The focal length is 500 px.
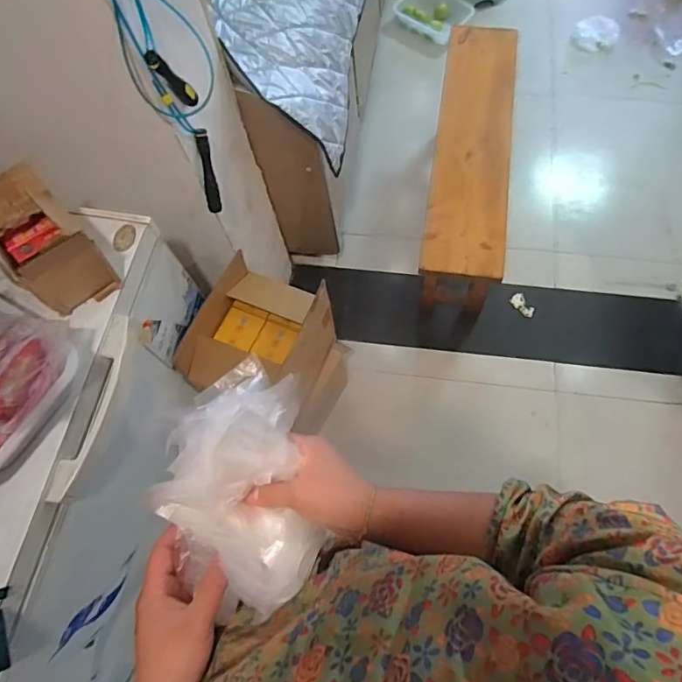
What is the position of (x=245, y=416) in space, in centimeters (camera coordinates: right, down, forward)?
(-8.0, 6.4, 43.0)

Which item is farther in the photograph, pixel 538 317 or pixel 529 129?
pixel 529 129

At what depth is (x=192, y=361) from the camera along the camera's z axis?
3.746ft

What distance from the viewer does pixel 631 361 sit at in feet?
5.483

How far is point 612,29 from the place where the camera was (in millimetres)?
2098

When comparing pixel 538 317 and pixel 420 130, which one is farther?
pixel 420 130

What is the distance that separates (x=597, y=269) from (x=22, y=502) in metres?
1.831

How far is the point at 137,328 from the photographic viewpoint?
3.179 feet

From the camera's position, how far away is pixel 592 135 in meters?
2.076

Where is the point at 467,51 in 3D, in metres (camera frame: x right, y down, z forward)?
(0.428, -0.975, 1.621)

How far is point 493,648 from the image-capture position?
0.221 meters

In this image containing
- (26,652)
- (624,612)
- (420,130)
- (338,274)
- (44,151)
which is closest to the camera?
(624,612)

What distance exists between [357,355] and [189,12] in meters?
1.068

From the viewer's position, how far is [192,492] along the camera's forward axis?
431 mm

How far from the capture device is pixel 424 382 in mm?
1695

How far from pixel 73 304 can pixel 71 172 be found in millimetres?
386

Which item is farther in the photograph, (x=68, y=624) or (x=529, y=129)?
(x=529, y=129)

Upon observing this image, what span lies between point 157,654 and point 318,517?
162mm

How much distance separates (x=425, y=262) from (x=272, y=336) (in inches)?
18.47

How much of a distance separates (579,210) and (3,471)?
1.955 m

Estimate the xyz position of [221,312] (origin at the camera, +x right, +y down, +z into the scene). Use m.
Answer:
(-0.288, -0.071, 1.215)

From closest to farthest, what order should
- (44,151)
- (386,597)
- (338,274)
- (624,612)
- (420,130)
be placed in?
(624,612)
(386,597)
(44,151)
(338,274)
(420,130)

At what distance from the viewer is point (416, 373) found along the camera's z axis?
1697 mm
